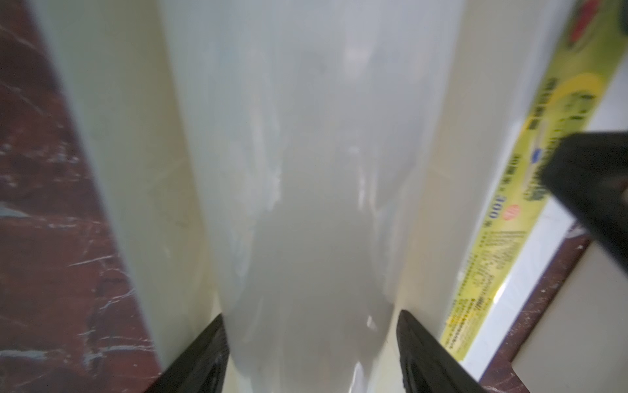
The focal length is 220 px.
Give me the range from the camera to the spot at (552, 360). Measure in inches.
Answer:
7.3 in.
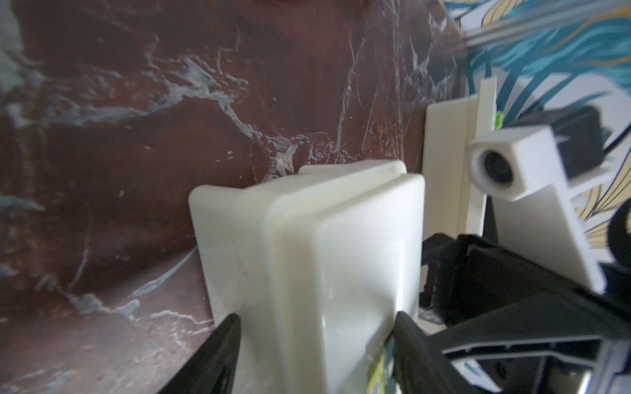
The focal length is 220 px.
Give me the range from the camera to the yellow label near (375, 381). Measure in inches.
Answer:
3.4 in.
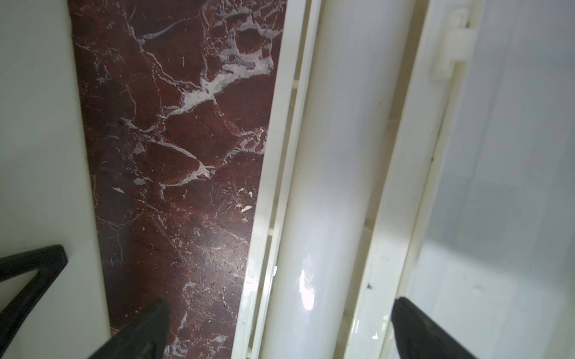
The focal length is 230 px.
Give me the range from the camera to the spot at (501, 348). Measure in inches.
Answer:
4.9 in.
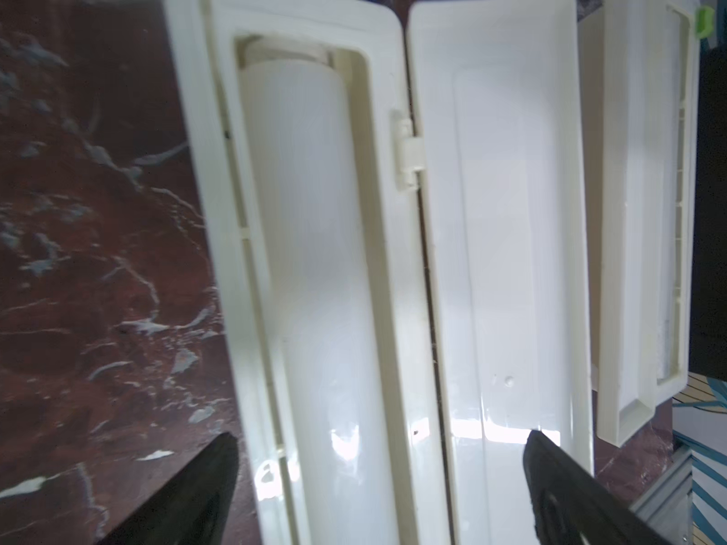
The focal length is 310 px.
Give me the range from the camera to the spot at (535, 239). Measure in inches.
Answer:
6.0 in.
